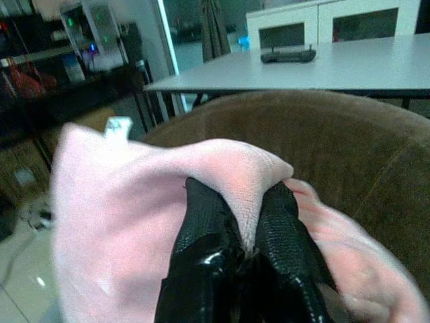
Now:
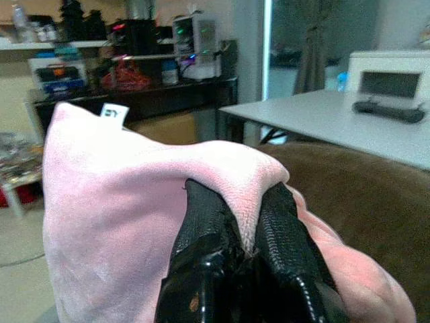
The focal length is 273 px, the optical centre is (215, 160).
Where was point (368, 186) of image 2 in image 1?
[291, 112]
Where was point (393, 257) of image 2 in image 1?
[321, 156]
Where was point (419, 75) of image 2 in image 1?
[303, 23]
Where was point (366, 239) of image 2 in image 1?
[300, 152]
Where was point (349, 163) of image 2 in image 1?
[272, 99]
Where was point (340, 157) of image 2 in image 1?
[263, 97]
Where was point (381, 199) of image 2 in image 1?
[302, 118]
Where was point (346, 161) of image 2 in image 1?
[269, 99]
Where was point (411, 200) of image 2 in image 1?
[322, 112]
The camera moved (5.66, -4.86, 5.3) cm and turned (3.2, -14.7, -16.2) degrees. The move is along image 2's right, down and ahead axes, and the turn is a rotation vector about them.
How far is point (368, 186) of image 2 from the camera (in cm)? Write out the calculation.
Same point in image 1: (291, 112)
Lens distortion: small
With the camera's turn undone = (291, 112) rotated by (-3.2, 14.7, 16.2) degrees = (382, 159)
Disparity in y = 159 - 186 = -27 px
Pixels from centre = 159 - 160 = -1 px
Depth = (focal length * move down - pixels from centre * move ahead) / disparity = (273 * (-4.86) - (-1) * 5.3) / (-27) = (-1326.78 - (-5.3)) / (-27) = -1321.48 / (-27) = 48.9 cm
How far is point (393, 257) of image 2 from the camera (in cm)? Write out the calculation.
Same point in image 1: (321, 156)
Lens distortion: small
With the camera's turn undone = (321, 156) rotated by (-3.2, 14.7, 16.2) degrees = (406, 217)
Disparity in y = 217 - 257 = -40 px
Pixels from centre = 217 - 160 = 57 px
Depth = (focal length * move down - pixels from centre * move ahead) / disparity = (273 * (-4.86) - 57 * 5.3) / (-40) = (-1326.78 - 302.1) / (-40) = -1628.88 / (-40) = 40.7 cm
